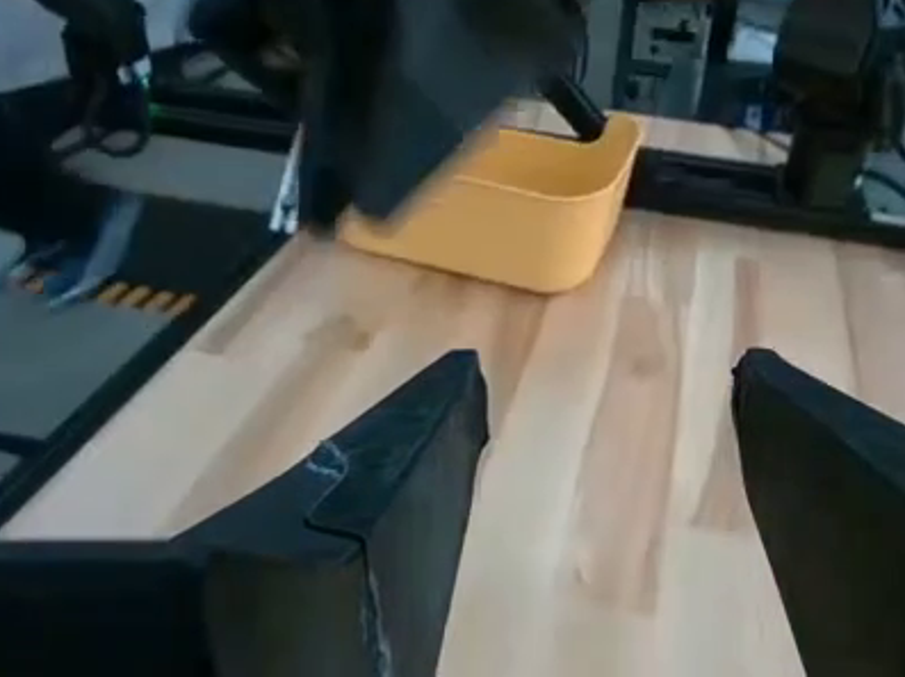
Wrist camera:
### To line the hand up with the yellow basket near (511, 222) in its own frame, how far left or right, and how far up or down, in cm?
3cm to the left, 8cm down.

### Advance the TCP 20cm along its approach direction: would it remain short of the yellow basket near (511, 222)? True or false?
True.

